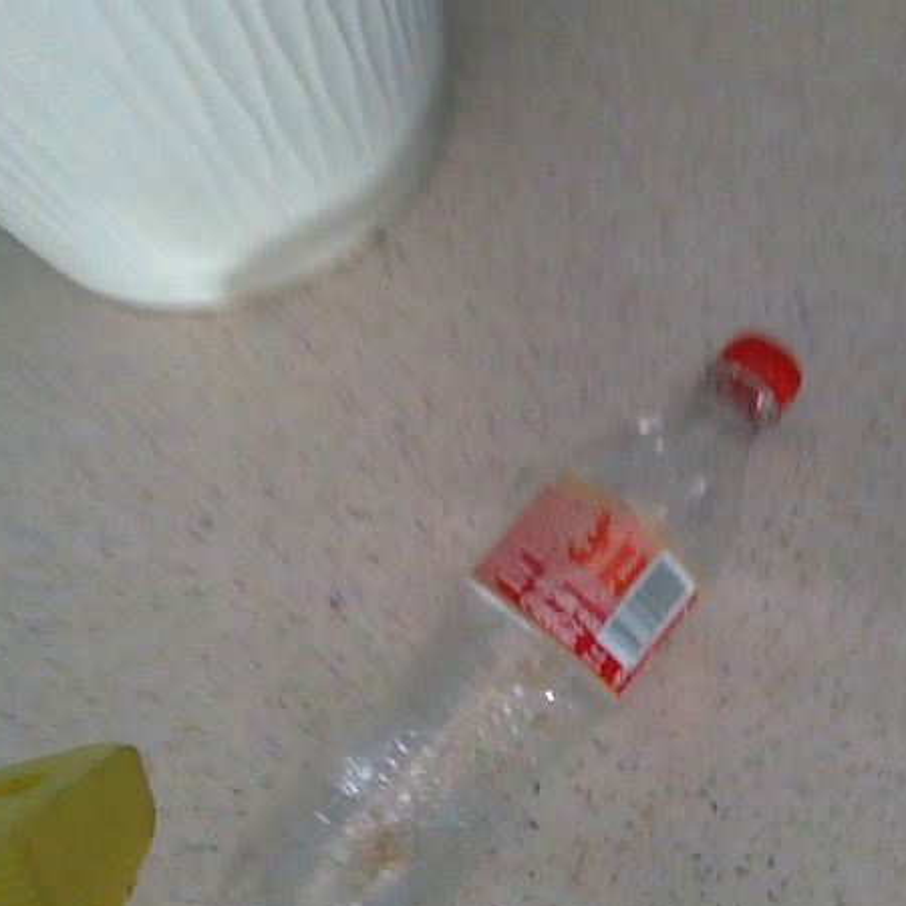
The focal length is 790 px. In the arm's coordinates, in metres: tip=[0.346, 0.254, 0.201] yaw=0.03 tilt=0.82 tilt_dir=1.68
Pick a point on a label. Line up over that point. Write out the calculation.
Label: at (588, 572)
Going straight down, the gripper lands at: (583, 786)
Error right in the picture ≈ 0.006 m
Error up in the picture ≈ 0.059 m
Picture right, in the arm's axes = (cos(yaw), sin(yaw)) = (cos(0.03), sin(0.03)) = (1.000, 0.030)
Picture up, in the arm's axes = (-sin(yaw), cos(yaw)) = (-0.030, 1.000)
Move = error right × picture right + error up × picture up = 0.006 × (1.000, 0.030) + 0.059 × (-0.030, 1.000) = (0.004, 0.059) m
New position = tip + move = (0.346, 0.254) + (0.004, 0.059) = (0.350, 0.313) m
Length of the move = √(0.004² + 0.059²) = 0.059 m
Lined up already (within 0.02 m)? 0.059 ≥ 0.02, so no
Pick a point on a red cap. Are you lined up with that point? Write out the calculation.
Red cap: at (753, 351)
Going straight down, the gripper lands at: (583, 786)
Error right in the picture ≈ 0.064 m
Error up in the picture ≈ 0.138 m
Picture right, in the arm's axes = (cos(yaw), sin(yaw)) = (cos(0.03), sin(0.03)) = (1.000, 0.030)
Picture up, in the arm's axes = (-sin(yaw), cos(yaw)) = (-0.030, 1.000)
Move = error right × picture right + error up × picture up = 0.064 × (1.000, 0.030) + 0.138 × (-0.030, 1.000) = (0.060, 0.140) m
New position = tip + move = (0.346, 0.254) + (0.060, 0.140) = (0.406, 0.394) m
Length of the move = √(0.060² + 0.140²) = 0.152 m
Lined up (within 0.02 m)? 0.152 ≥ 0.02, so no
